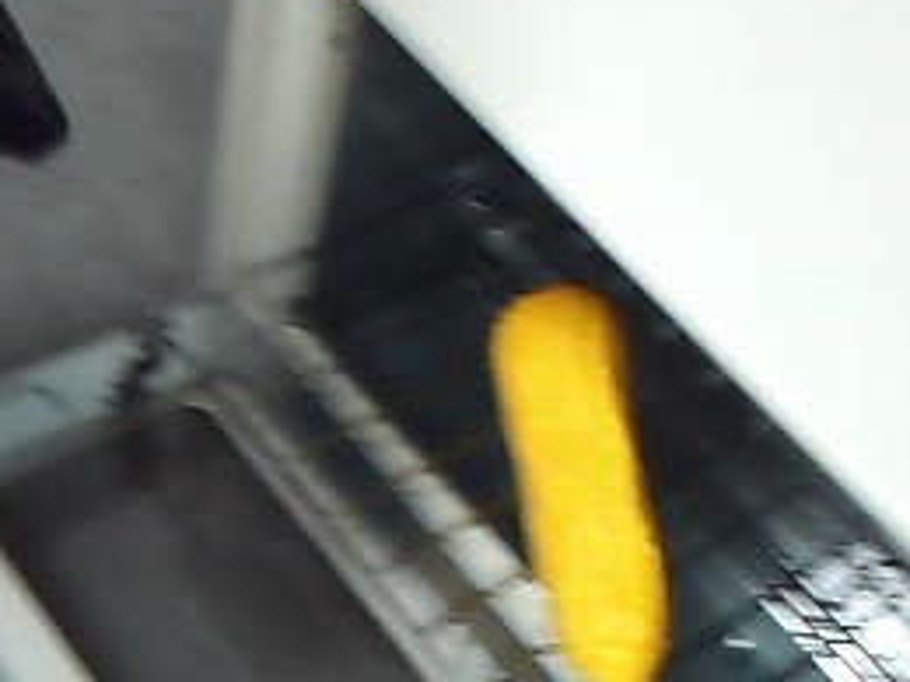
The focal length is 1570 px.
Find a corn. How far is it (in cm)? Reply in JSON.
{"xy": [554, 344], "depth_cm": 46.5}
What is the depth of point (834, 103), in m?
0.431
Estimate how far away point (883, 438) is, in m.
0.353
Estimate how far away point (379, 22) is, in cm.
45.7
